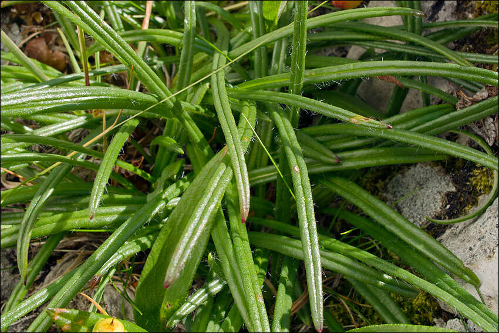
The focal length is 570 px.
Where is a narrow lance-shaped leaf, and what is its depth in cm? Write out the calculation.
Pixel: (229, 124)
Edges: (218, 24), (245, 221)
Span in pixels = √((245 - 218)² + (221 - 24)²) = 199 px
Real span ≈ 8.1 cm
Distance = focal length · real span / span in pixels = 570 · 8.1 / 199 = 23.2 cm
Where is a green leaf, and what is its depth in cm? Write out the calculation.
Pixel: (108, 165)
Edges: (90, 218), (132, 119)
Span in pixels = √((132 - 90)² + (218 - 119)²) = 108 px
Real span ≈ 4.7 cm
Distance = focal length · real span / span in pixels = 570 · 4.7 / 108 = 24.8 cm
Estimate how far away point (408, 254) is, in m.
0.247
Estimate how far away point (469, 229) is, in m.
0.257
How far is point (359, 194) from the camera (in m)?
0.258
